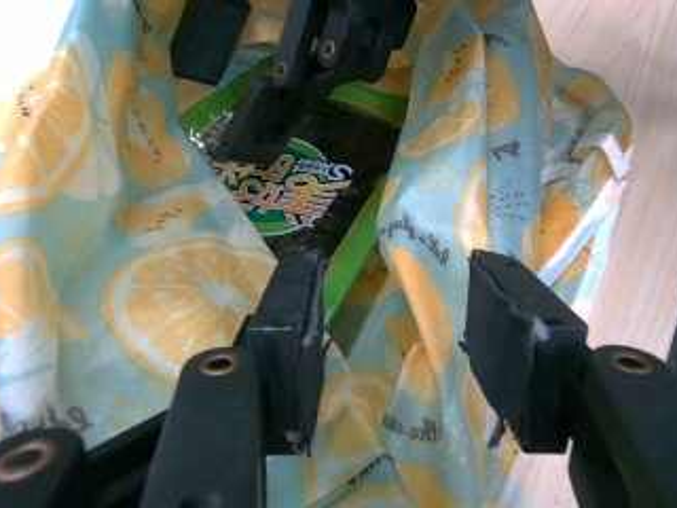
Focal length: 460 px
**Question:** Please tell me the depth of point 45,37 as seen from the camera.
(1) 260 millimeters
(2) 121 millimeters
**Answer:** (1)

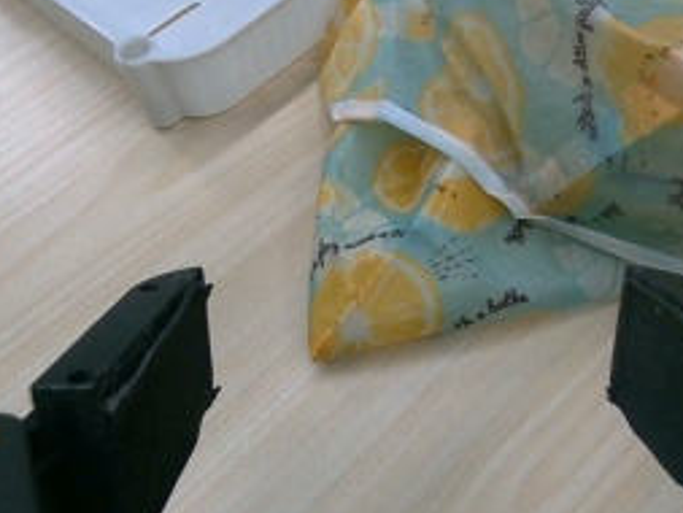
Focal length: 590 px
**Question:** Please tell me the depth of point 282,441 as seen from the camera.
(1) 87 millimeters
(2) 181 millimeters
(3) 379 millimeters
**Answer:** (2)

